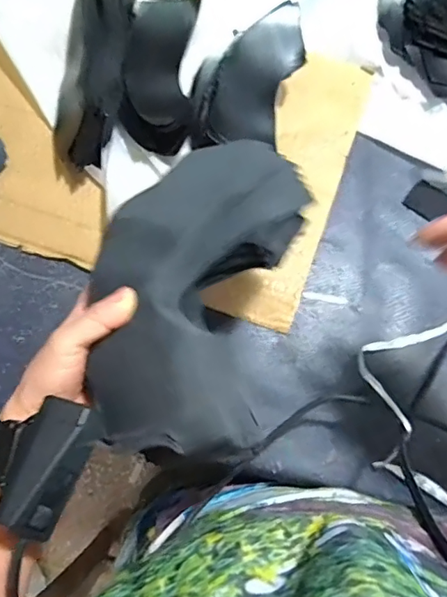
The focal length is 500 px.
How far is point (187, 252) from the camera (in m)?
0.289
